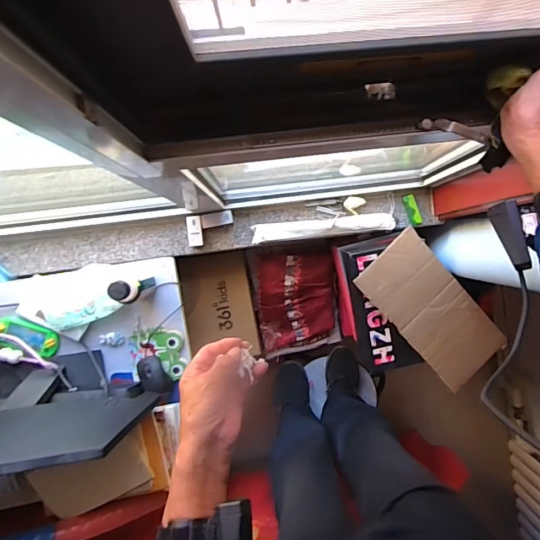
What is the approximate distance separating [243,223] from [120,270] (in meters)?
0.309

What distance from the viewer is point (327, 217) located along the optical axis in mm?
1040

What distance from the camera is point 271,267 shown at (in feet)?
3.845

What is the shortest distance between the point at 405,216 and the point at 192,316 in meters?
0.642

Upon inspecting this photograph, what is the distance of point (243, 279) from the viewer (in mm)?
1205

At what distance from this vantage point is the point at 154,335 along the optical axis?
1.025 metres

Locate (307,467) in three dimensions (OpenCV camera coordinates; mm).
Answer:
(80, 397, 859)

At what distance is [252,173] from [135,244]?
0.334 meters

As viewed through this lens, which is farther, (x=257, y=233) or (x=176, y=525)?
(x=257, y=233)

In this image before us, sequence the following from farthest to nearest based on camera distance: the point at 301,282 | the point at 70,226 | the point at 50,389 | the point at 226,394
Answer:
the point at 301,282, the point at 70,226, the point at 50,389, the point at 226,394

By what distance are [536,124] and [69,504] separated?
1.102m

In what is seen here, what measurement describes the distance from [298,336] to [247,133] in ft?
2.812

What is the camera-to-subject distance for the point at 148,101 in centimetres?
39.5

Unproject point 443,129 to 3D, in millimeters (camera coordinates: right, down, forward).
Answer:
(210, -171, 476)

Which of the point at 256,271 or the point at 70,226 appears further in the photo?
the point at 256,271

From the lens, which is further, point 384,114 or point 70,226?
point 70,226

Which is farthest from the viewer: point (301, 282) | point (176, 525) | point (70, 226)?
point (301, 282)

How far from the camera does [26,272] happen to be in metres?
1.079

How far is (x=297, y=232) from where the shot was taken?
1.012 m

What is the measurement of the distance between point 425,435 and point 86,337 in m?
1.271

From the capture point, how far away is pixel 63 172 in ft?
3.574

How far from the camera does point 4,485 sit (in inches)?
41.97

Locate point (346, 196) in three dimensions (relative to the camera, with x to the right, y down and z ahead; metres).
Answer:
(0.195, -0.188, 1.032)
